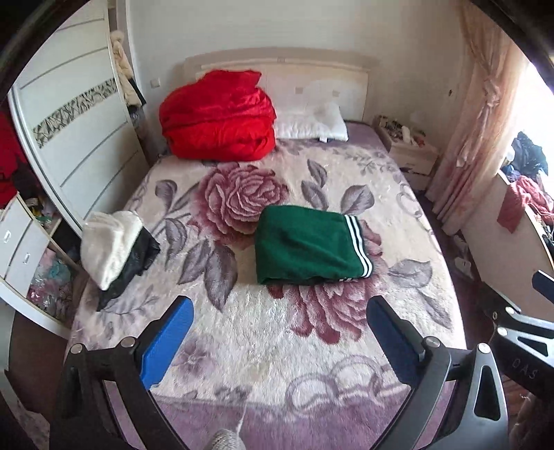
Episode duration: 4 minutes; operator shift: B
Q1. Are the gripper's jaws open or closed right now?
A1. The gripper's jaws are open.

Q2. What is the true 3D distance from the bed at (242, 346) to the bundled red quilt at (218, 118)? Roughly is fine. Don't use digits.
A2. ninety-four centimetres

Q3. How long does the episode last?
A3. The episode lasts 4 minutes.

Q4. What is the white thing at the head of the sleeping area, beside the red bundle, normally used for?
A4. It is normally used to rest your head on while sleeping.

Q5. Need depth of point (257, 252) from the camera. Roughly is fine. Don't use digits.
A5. sixty-three centimetres

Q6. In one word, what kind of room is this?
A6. Bedroom

